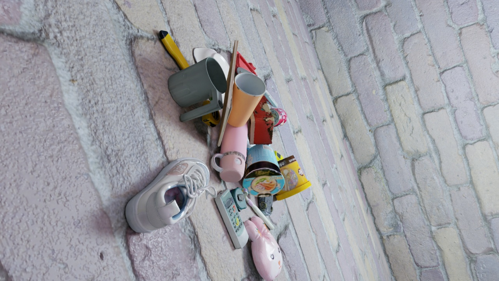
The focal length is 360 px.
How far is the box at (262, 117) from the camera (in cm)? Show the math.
Edges: (264, 95), (262, 144)
Actual size ≈ 13.9 cm
Apparent size = sqrt((264 - 262)^2 + (144 - 95)^2) = 49 px
Distance = focal length * actual size / apparent size = 360 * 13.9 / 49 = 102.1 cm
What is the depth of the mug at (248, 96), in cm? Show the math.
Edges: (250, 72), (241, 126)
Actual size ≈ 13.3 cm
Apparent size = sqrt((250 - 241)^2 + (126 - 72)^2) = 55 px
Distance = focal length * actual size / apparent size = 360 * 13.3 / 55 = 87.1 cm
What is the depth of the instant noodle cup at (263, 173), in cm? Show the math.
Edges: (263, 144), (263, 197)
Actual size ≈ 14.5 cm
Apparent size = 197 - 144 = 53 px
Distance = focal length * actual size / apparent size = 360 * 14.5 / 53 = 98.5 cm
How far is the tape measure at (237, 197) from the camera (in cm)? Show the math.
Edges: (235, 188), (244, 209)
Actual size ≈ 5.5 cm
Apparent size = sqrt((244 - 235)^2 + (209 - 188)^2) = 23 px
Distance = focal length * actual size / apparent size = 360 * 5.5 / 23 = 86.1 cm
